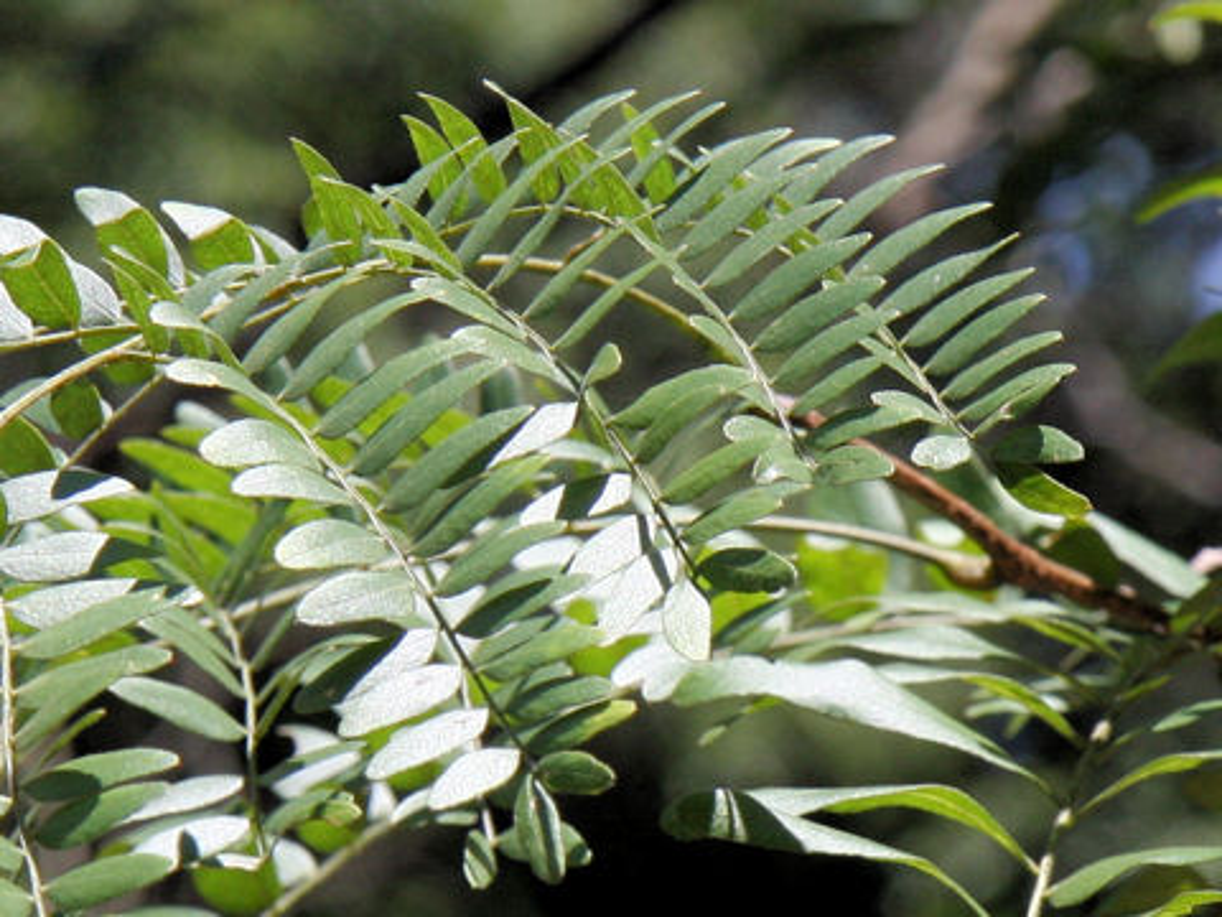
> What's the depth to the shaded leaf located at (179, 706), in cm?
about 45.3 cm
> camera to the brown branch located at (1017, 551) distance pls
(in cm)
about 53.4 cm
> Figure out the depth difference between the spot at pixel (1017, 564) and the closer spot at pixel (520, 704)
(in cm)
about 13.1 cm
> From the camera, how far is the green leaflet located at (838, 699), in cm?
about 45.8 cm
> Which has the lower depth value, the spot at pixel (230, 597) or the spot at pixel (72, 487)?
the spot at pixel (72, 487)
